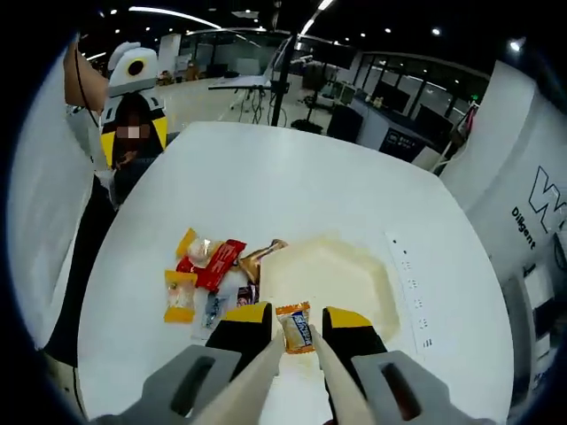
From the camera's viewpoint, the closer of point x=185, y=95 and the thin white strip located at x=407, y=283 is the thin white strip located at x=407, y=283.
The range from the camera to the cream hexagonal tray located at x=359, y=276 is one foot.
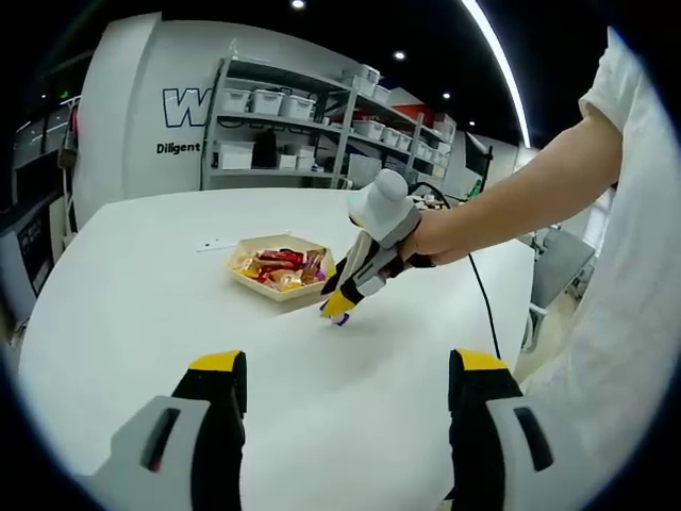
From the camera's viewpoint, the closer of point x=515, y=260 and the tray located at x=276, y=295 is the tray located at x=276, y=295.
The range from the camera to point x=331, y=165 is nine feet.
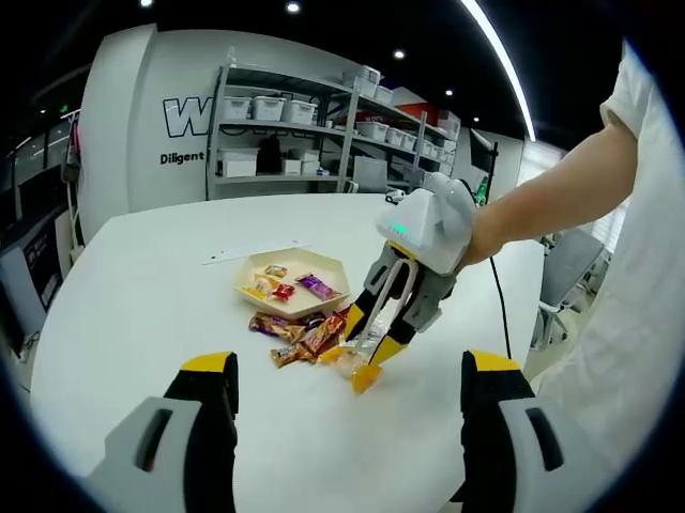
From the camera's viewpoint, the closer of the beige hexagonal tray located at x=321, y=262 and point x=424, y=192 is point x=424, y=192.
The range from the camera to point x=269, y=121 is six feet.
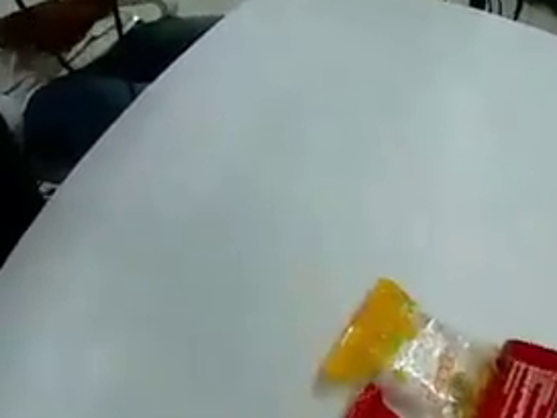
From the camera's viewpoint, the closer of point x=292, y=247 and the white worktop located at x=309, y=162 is point x=292, y=247.
